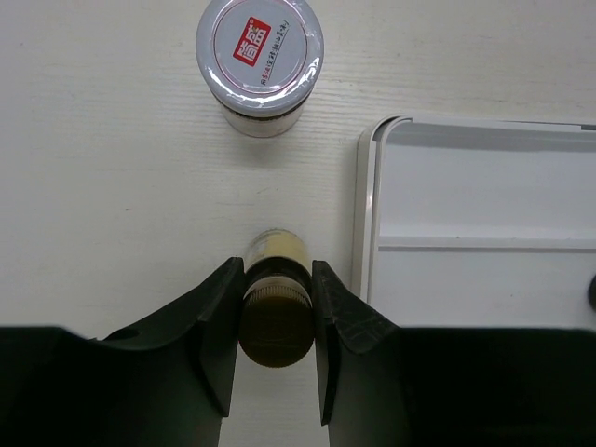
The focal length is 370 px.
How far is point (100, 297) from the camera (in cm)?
27.4
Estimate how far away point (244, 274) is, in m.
0.151
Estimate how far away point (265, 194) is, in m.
0.274
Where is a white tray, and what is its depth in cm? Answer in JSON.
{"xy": [475, 225], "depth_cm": 27.9}
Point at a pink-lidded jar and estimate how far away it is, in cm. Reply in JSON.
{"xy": [259, 47], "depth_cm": 17.2}
